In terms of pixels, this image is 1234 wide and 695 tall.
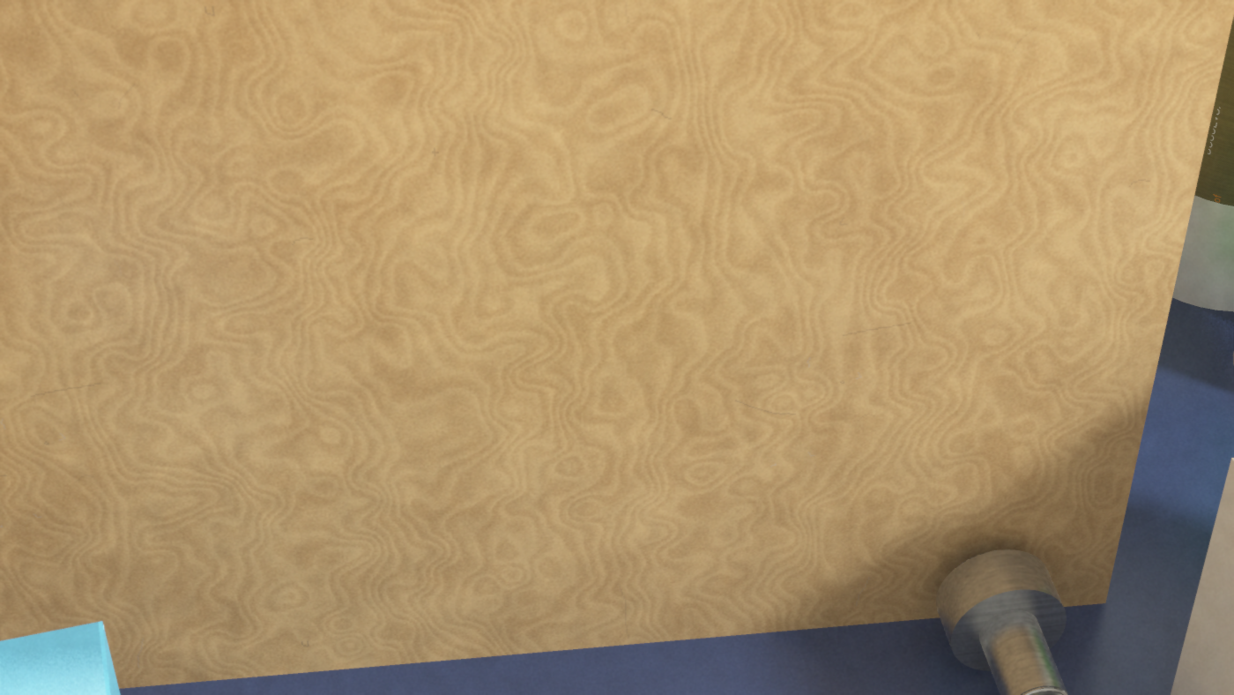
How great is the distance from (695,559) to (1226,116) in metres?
0.216

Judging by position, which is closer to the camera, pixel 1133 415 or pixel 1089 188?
pixel 1089 188

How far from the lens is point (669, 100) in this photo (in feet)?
1.425

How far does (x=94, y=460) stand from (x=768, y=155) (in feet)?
0.566

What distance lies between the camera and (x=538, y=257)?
0.457 meters

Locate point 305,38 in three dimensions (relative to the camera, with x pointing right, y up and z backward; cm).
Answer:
(-6.3, 6.2, -41.5)

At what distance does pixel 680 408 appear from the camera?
0.491 meters

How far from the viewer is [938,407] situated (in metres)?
0.500

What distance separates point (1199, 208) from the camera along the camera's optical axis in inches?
24.77

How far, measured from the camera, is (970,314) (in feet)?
1.582

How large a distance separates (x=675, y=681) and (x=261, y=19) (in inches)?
8.38

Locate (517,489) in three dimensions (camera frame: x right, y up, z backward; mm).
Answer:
(-24, -34, -502)

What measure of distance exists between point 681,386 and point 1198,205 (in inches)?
8.74

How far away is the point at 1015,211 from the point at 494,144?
0.119 metres

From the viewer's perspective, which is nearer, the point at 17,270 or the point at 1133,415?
the point at 17,270

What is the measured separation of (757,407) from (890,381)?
0.106 ft

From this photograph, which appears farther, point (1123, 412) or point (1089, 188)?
point (1123, 412)

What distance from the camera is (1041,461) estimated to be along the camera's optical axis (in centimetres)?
51.6

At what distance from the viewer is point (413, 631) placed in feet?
1.740

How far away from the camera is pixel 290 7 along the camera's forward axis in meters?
0.410

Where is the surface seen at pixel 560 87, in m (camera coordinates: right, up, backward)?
(-0.012, 0.054, -0.429)
